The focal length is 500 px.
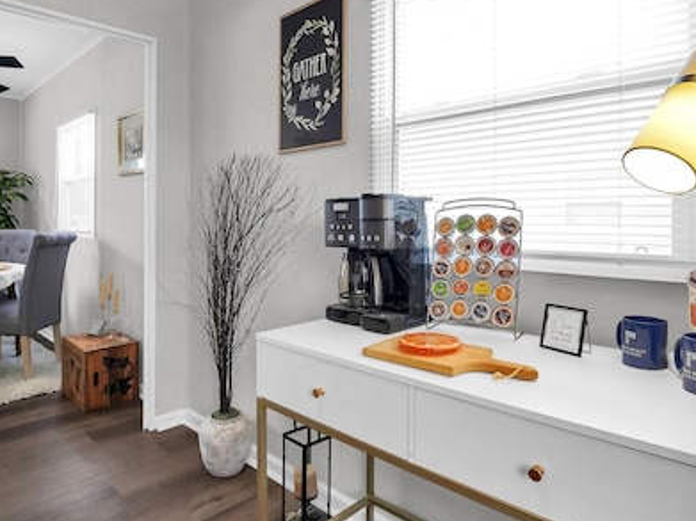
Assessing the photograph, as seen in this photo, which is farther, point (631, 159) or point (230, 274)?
point (230, 274)

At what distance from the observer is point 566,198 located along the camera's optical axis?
1.43 m

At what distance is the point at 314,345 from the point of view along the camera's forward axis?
138cm

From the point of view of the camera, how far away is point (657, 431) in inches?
32.8

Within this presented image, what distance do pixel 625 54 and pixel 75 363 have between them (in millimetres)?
3399

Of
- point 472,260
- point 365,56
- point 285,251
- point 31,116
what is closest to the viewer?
point 472,260

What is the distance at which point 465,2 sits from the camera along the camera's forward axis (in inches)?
63.6

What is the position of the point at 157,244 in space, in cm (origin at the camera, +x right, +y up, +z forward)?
(-110, 10, 284)

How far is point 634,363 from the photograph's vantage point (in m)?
1.14

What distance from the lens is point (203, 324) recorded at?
2.86 meters

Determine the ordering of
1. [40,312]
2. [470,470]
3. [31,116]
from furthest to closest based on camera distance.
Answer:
[31,116] > [40,312] > [470,470]

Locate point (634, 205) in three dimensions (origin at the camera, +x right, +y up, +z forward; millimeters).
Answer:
(752, 148, 1310)

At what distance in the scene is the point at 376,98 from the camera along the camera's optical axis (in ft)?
6.22

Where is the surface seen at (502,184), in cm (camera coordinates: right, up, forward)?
(49, 25, 157)

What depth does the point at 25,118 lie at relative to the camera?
5.80 meters

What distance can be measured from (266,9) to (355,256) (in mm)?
1430

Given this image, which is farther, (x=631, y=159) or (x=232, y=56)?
(x=232, y=56)

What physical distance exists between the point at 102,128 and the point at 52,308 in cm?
150

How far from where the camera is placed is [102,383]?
125 inches

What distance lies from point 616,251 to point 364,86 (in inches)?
43.5

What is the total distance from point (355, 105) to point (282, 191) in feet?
1.87

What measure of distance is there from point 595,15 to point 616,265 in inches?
27.3
